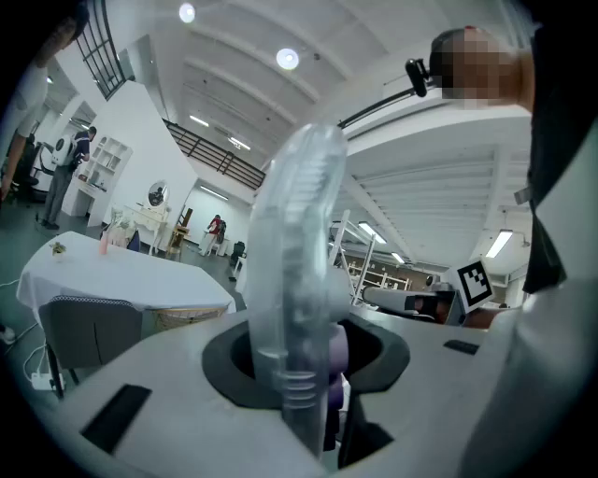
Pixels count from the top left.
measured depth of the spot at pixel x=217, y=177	14 ft
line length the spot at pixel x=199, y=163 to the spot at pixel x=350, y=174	16 ft
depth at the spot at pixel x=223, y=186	15 ft
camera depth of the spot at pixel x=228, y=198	18 ft
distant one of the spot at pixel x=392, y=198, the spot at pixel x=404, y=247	The spot at pixel x=404, y=247
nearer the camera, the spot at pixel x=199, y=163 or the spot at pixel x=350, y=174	The spot at pixel x=350, y=174
